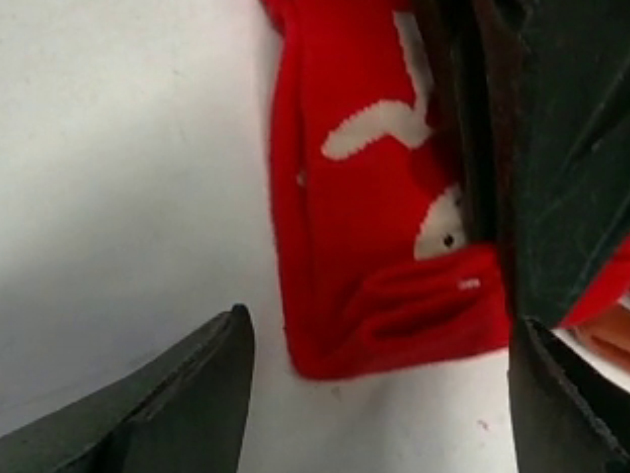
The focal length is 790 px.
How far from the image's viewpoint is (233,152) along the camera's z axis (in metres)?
0.17

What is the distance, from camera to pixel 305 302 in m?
0.17

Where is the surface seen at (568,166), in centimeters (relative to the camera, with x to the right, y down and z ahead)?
(4.9, -1.4, 14.9)

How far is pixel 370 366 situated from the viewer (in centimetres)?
16.5

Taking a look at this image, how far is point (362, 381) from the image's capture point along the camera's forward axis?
181 millimetres

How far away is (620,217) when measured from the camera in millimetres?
159

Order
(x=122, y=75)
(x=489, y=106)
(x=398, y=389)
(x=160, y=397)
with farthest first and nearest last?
(x=398, y=389), (x=122, y=75), (x=489, y=106), (x=160, y=397)

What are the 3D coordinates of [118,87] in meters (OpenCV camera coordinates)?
(-0.039, -0.029, 0.162)

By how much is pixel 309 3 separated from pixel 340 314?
0.214 feet

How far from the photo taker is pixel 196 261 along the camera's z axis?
6.49 inches

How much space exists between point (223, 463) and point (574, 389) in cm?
5.9

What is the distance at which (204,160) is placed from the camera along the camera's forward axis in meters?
0.17

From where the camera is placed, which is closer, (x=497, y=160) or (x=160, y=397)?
(x=160, y=397)

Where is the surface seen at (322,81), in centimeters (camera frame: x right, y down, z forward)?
(0.2, -3.2, 16.4)

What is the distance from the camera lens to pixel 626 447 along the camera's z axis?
82mm

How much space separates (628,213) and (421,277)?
4.6 centimetres

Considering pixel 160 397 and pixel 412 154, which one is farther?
pixel 412 154

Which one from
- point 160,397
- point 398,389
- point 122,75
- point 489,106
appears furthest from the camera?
point 398,389

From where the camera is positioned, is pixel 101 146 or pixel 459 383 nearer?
pixel 101 146

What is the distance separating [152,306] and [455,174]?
6.7cm

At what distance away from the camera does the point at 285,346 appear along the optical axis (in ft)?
0.56

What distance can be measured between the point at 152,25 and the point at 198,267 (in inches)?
2.01

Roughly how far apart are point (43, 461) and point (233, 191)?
9.6 centimetres
